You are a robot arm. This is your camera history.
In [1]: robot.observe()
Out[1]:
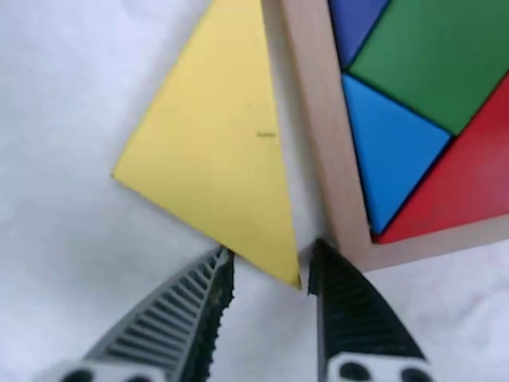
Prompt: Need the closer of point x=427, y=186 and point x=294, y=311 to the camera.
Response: point x=427, y=186

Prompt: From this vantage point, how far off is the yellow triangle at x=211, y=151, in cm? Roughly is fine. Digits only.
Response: 11

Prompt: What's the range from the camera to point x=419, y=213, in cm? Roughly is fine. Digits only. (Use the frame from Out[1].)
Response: 11

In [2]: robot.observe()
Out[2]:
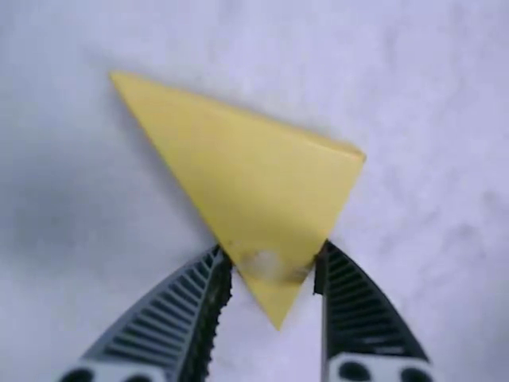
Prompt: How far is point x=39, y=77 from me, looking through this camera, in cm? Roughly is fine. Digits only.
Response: 9

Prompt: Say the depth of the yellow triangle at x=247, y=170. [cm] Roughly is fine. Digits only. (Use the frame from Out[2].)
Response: 10

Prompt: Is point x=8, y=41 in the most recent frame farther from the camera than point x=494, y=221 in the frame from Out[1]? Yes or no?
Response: no

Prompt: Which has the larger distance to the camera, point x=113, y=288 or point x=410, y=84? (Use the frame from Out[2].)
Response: point x=113, y=288

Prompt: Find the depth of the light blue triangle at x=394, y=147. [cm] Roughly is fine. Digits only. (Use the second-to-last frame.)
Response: 10

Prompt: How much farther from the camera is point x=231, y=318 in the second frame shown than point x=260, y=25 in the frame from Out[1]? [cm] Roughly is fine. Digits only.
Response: 3

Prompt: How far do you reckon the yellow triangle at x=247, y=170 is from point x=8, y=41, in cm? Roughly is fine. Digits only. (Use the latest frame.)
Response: 7

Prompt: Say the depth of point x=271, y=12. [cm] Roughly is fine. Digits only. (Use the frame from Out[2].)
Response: 9

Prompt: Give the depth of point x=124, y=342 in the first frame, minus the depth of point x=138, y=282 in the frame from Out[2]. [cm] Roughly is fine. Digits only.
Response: -3

